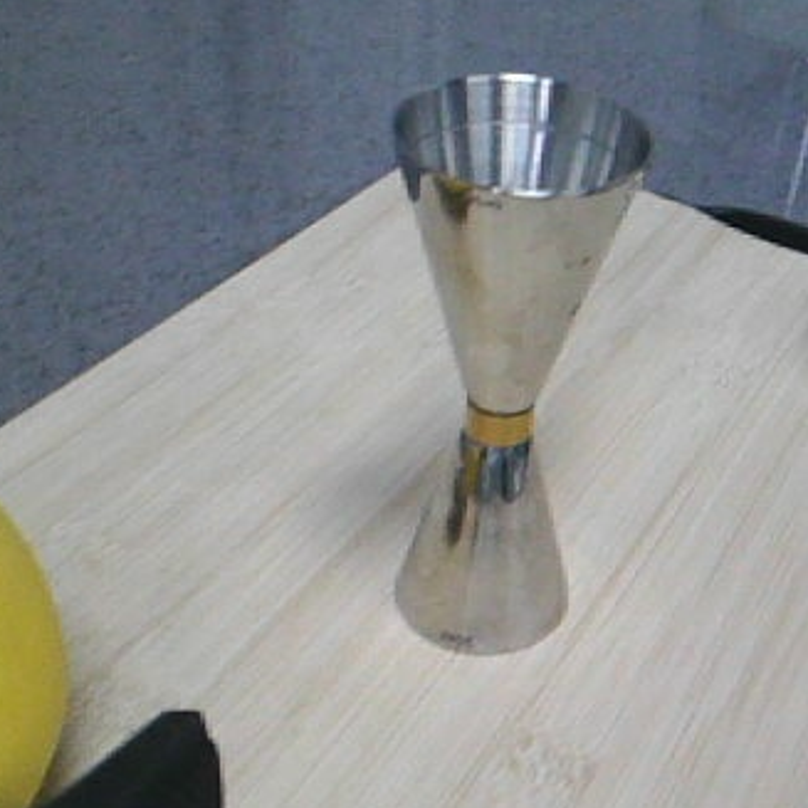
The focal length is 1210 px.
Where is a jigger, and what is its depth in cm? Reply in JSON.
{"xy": [522, 166], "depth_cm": 23.1}
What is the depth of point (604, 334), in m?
0.372
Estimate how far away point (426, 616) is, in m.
0.273
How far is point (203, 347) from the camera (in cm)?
34.1
